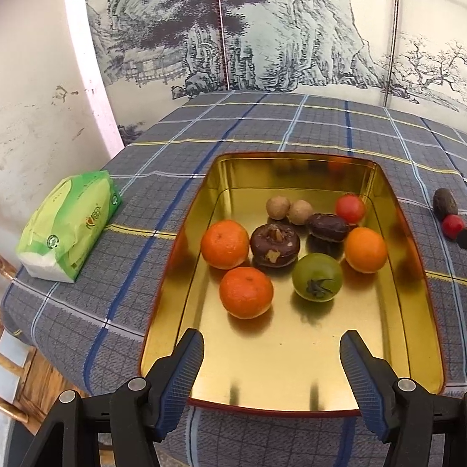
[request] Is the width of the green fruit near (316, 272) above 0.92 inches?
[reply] yes
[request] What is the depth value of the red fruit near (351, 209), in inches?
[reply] around 9 inches
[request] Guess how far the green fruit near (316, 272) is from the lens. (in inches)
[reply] around 7 inches
